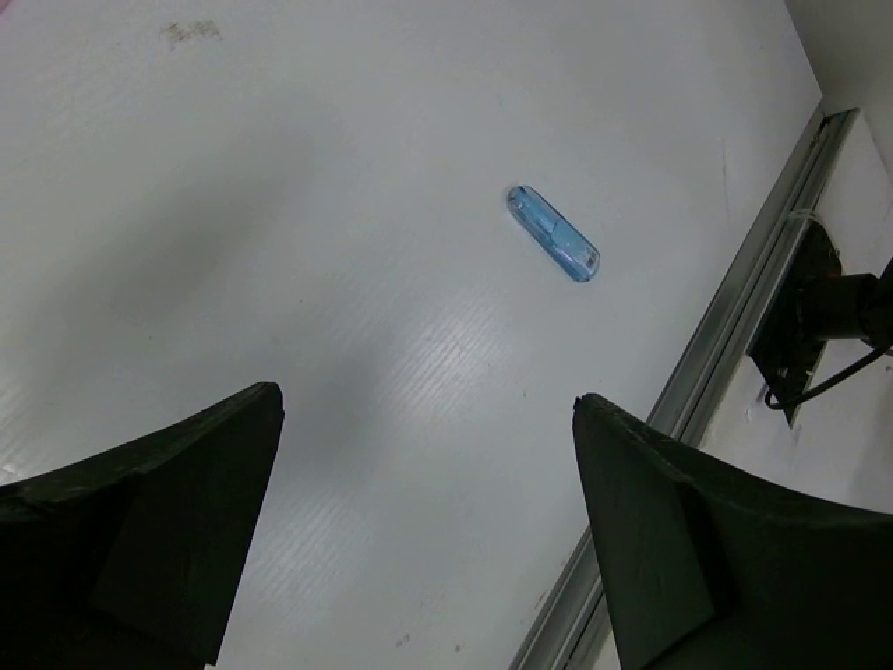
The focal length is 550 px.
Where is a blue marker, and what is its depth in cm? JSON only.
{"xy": [550, 229], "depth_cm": 36.7}
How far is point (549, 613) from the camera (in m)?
0.373
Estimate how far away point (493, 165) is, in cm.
35.6
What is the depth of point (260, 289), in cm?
27.4
